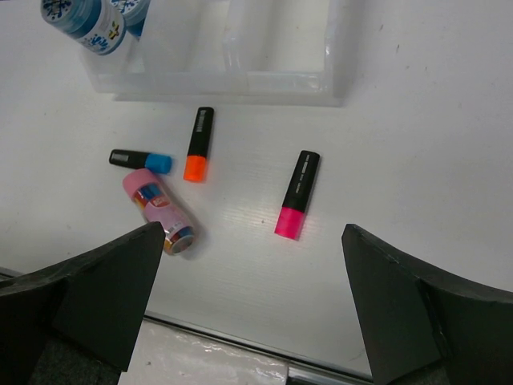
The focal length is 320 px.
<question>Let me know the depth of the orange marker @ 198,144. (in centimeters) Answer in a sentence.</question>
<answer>That's 41.7 cm.</answer>
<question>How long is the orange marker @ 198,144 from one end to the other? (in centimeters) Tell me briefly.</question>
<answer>10.6 cm or so.</answer>
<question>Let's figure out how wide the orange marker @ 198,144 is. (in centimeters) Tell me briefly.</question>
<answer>Around 2.6 cm across.</answer>
